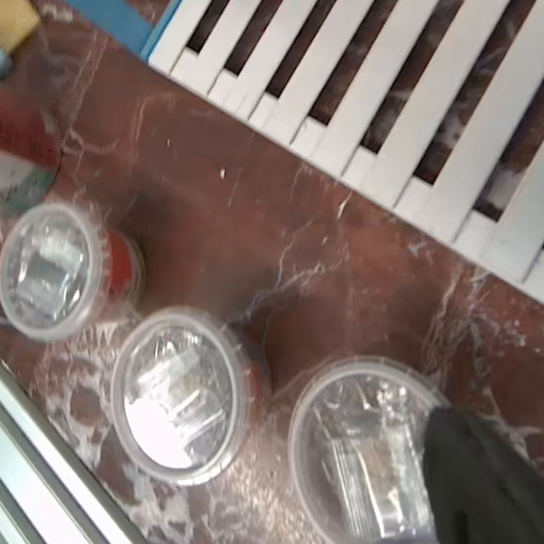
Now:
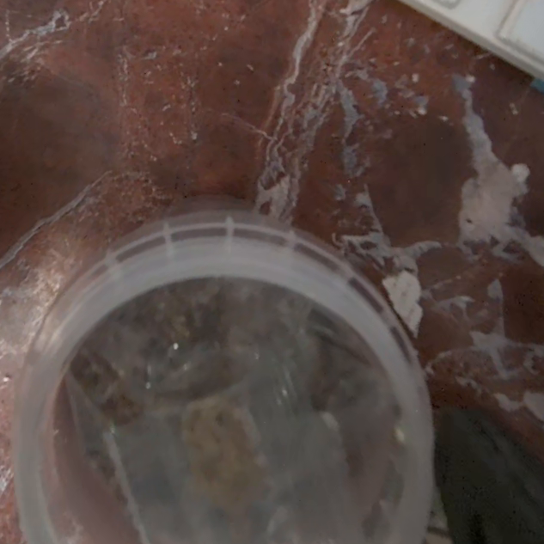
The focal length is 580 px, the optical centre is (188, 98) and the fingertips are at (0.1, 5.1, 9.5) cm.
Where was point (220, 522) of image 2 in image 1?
[376, 500]
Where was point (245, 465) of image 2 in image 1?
[386, 472]
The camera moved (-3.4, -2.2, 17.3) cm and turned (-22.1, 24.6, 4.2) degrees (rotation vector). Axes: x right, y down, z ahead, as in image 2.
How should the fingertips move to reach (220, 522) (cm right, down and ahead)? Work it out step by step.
Match in image 1: (376, 500)
Lens distortion: small
Corrected for the turn = (376, 500) rotated by (22.1, -24.6, -4.2) degrees = (125, 213)
Shift in y = 213 - 522 = -309 px
Pixels from centre = 213 - 98 = 115 px
Depth = (focal length * move down - pixels from centre * move ahead) / shift = (580 * (-2.2) - 115 * 17.3) / (-309) = (-1276 - 1989.5) / (-309) = -3265.5 / (-309) = 10.6 cm
Right of the camera ≈ 0.6 cm
Down from the camera ≈ 7.2 cm
From the fingertips = (right, down, depth) - fingertips = (0.6, 7.2, 10.6) - (0.1, 5.1, 9.5) = (0.5, 2.1, 1.1) cm
Is that point where the fingertips would close? no
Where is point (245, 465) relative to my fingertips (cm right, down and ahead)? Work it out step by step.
Match in image 1: (386, 472)
Lens distortion: small, but non-square pixels can throw off triangulation
Estimated depth ≈ 9.7 cm
Right of the camera ≈ 1.0 cm
Down from the camera ≈ 5.7 cm
From the fingertips = (right, down, depth) - fingertips = (1.0, 5.7, 9.7) - (0.1, 5.1, 9.5) = (0.9, 0.6, 0.2) cm
Is that point where the fingertips would close? yes
